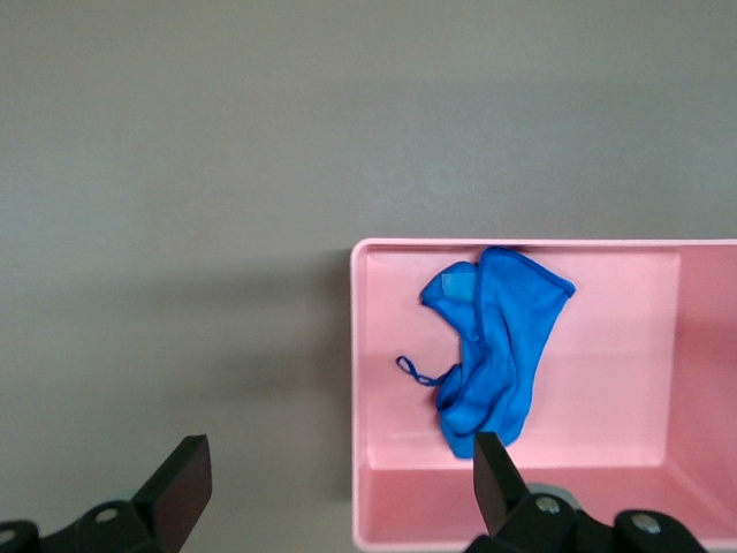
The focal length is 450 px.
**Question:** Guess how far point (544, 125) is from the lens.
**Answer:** Around 0.406 m.

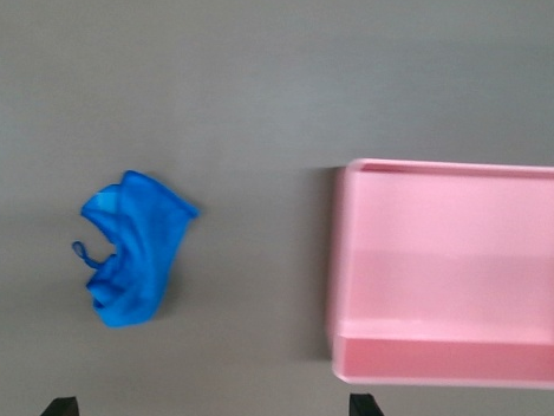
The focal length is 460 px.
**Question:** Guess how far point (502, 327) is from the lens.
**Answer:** Around 0.602 m.

